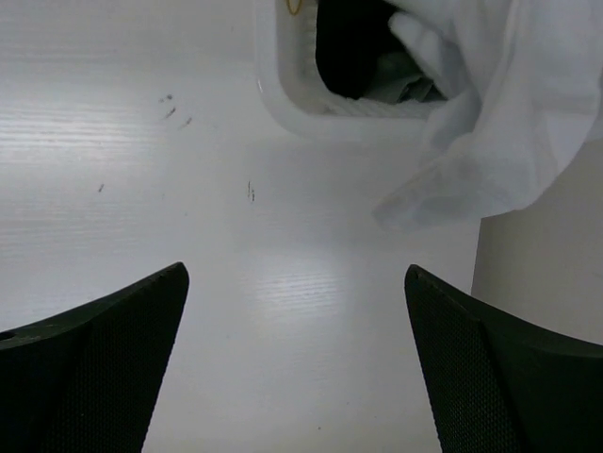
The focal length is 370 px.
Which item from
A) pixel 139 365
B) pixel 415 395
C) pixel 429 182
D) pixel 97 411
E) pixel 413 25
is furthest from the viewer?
pixel 415 395

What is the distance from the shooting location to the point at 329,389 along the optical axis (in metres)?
0.392

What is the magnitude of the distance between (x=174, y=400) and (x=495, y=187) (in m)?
0.338

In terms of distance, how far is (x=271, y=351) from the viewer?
1.195 feet

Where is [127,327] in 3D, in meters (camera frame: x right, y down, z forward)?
(-0.050, 0.028, 0.100)

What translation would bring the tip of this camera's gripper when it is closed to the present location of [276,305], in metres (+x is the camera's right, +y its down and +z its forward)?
(-0.026, 0.058, 0.203)

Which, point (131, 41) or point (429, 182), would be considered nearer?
point (429, 182)

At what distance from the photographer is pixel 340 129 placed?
0.219 meters

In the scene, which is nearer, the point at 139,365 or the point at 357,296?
the point at 139,365

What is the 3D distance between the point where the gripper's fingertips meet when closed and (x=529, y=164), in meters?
0.123

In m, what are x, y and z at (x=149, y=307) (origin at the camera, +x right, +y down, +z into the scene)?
(-0.050, 0.026, 0.114)

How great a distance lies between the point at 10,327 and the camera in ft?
0.990

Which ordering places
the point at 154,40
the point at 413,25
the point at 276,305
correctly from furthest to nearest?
the point at 276,305 > the point at 154,40 > the point at 413,25

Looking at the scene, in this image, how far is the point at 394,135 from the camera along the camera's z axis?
0.226 metres

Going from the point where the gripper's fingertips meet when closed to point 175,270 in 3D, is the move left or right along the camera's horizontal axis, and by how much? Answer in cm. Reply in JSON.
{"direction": "left", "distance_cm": 4.4}

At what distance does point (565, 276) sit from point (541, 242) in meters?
0.037

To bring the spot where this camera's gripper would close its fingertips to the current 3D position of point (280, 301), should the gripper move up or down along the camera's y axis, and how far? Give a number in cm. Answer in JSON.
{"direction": "down", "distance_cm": 5.5}

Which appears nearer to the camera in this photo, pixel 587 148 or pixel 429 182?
pixel 429 182

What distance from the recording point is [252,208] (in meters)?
0.323

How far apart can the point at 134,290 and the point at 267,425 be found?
33.6 cm

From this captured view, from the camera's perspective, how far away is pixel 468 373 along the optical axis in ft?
0.289

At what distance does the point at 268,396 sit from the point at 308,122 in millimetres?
289

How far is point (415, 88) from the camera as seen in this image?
0.911 feet

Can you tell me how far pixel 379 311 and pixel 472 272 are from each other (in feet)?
0.368

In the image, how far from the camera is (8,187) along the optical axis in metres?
0.276

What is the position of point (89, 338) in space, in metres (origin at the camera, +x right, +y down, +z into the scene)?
(-0.050, 0.026, 0.084)

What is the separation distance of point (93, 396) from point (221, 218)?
24.0 centimetres
